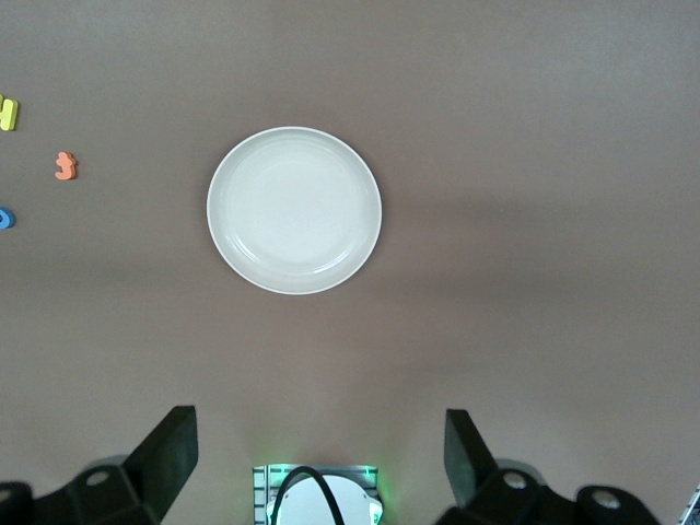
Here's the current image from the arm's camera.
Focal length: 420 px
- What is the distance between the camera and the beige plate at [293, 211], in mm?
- 502mm, roughly.
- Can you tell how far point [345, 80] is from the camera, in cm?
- I'd say 45.7cm.
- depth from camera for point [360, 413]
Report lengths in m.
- Depth: 0.631m.
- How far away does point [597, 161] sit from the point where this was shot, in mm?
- The camera is 507mm from point [597, 161].
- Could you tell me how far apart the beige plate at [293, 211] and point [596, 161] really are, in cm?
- 37.0cm
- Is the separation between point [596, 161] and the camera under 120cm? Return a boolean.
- True
